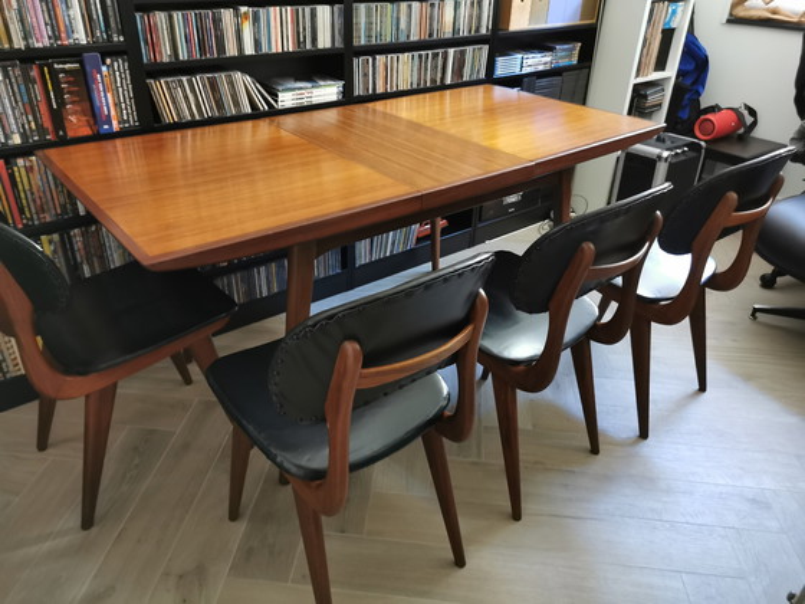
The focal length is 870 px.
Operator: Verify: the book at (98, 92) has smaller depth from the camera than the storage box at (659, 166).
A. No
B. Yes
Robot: B.
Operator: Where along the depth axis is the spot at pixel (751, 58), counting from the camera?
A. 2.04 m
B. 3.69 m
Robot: B.
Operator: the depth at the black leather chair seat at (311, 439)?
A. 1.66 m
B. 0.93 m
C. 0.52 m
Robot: A.
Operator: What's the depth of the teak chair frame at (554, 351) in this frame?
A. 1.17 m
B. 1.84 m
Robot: B.
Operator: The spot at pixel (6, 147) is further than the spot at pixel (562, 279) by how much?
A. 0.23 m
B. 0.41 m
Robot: B.
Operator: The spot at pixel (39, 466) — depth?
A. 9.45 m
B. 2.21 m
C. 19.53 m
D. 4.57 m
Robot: B.
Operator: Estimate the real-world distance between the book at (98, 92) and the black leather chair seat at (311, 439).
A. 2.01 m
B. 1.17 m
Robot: B.
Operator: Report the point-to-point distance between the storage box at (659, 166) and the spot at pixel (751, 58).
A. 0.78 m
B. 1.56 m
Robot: A.
